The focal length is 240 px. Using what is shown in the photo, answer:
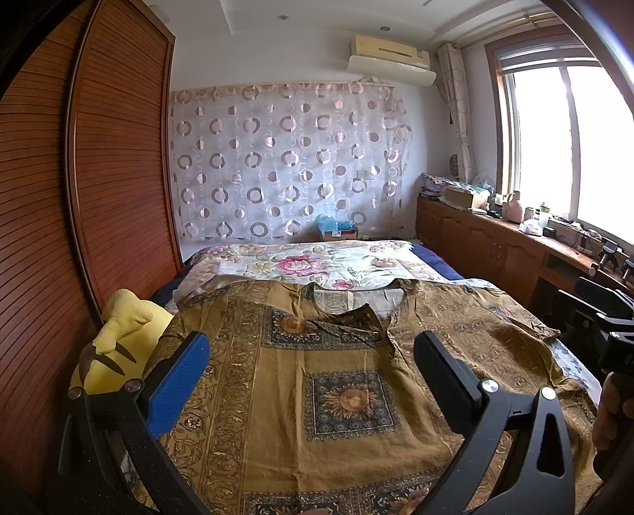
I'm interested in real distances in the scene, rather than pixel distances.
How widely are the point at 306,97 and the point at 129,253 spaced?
1.765m

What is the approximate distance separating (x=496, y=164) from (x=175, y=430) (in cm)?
230.7

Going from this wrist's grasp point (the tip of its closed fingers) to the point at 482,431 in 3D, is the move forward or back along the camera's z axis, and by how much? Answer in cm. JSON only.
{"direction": "back", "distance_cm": 8.9}

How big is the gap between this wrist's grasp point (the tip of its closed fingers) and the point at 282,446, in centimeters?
14.2

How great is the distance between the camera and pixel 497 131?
4.347ft

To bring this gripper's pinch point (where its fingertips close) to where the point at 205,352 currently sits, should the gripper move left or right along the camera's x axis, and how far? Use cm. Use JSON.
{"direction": "left", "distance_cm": 4.8}

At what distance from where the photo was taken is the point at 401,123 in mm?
1829

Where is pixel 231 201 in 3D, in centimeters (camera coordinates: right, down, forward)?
(-66.3, -54.6, 194.1)

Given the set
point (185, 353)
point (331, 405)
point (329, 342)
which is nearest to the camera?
point (185, 353)

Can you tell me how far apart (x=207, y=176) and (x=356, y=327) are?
1.939 m

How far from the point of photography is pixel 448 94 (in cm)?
155.3

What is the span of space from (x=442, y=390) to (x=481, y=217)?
175.7cm

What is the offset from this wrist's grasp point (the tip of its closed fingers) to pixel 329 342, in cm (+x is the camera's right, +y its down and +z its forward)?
(2.5, 6.6, 18.7)

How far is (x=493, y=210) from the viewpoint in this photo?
57.28 inches

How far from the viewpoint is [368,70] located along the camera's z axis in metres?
1.555

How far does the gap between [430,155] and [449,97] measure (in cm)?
64.1

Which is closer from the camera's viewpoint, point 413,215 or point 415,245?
point 415,245

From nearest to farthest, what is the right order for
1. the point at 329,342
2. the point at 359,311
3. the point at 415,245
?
the point at 329,342, the point at 359,311, the point at 415,245

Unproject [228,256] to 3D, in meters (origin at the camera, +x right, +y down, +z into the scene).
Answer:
(-0.451, -0.057, 1.300)

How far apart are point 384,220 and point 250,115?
58.95 inches

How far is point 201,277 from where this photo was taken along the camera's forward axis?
40.26 inches

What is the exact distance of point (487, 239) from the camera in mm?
1329

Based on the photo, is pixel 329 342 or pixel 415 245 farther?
pixel 415 245

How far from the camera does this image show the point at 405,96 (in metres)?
1.735

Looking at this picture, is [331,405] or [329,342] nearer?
[331,405]

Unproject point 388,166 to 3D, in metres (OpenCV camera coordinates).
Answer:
(0.693, -0.884, 1.971)

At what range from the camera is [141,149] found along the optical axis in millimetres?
760
